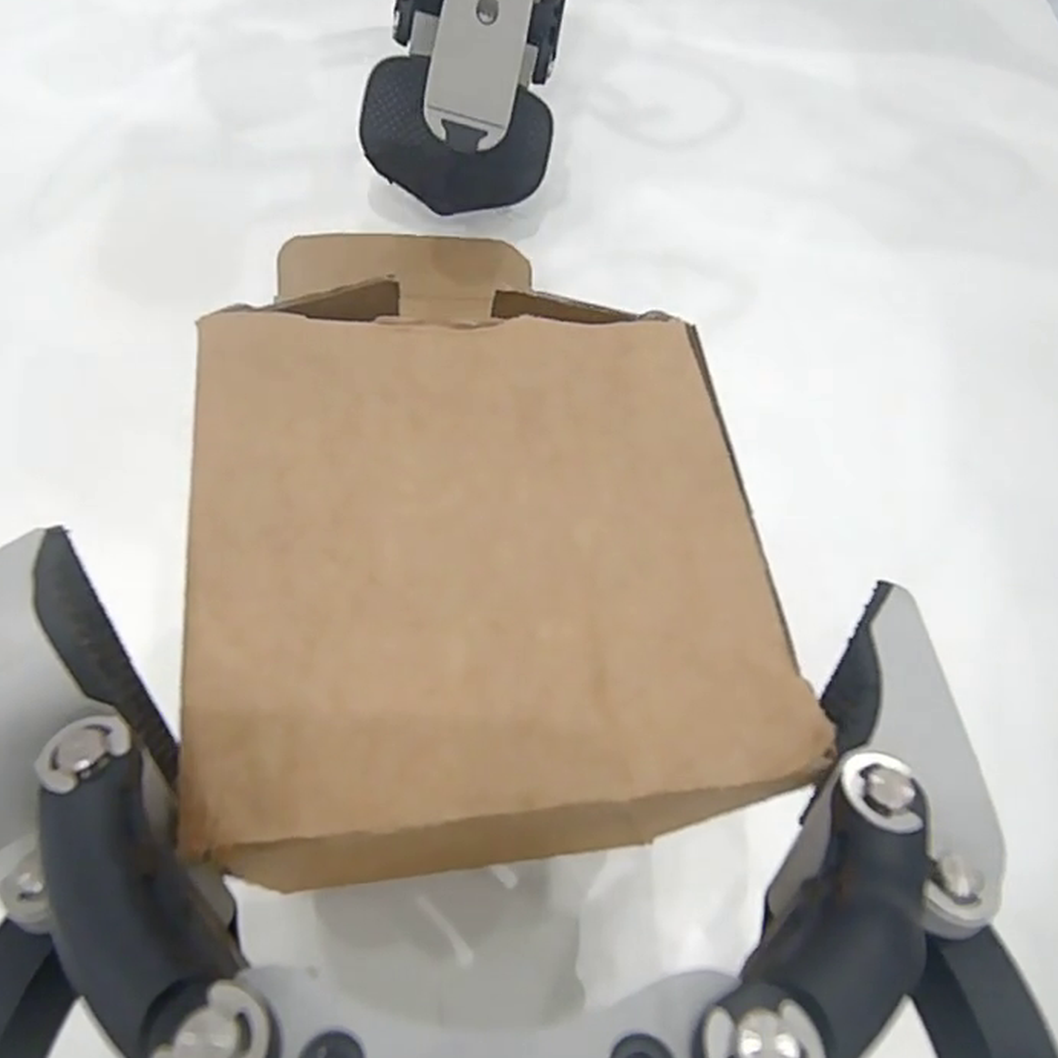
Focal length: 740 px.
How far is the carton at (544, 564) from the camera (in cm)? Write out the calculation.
Physical span ≈ 7.8 cm
Edge pixels: (186, 610), (759, 538)
Span in the image = √((759 - 186)² + (610 - 538)²) = 578 px
Depth = focal length × physical span / span in the image = 740 × 7.8 / 578 = 10.0 cm
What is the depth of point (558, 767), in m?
0.086
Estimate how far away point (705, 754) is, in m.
0.089
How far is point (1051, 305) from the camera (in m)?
0.277
